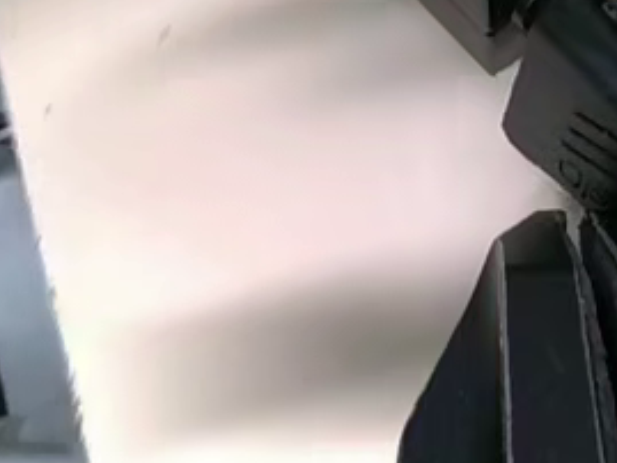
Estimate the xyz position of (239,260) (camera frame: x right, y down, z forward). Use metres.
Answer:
(-0.009, 0.004, 0.124)

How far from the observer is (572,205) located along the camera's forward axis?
0.114 meters

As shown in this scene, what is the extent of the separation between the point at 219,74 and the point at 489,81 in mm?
38

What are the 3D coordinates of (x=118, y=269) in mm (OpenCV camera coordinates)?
(-25, 5, 129)

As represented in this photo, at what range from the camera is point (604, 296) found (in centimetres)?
7.7

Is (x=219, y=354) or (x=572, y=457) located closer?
(x=572, y=457)

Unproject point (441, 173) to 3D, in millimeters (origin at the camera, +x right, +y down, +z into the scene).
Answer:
(18, -8, 119)

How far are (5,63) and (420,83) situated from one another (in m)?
0.063

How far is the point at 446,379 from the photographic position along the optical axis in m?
0.069

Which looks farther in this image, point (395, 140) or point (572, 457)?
point (395, 140)

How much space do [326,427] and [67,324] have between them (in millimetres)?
39

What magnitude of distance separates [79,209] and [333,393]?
45 mm

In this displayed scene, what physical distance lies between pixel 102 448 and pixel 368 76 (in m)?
0.060

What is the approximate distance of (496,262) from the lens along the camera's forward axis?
0.263 ft

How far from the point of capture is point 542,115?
91mm

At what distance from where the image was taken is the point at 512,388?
0.212ft

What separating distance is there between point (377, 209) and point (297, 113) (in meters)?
0.018

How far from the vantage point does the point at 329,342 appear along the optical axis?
119mm

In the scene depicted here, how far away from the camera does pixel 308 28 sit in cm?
12.8

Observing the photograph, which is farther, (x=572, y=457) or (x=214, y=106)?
(x=214, y=106)

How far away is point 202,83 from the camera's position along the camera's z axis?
0.430 feet
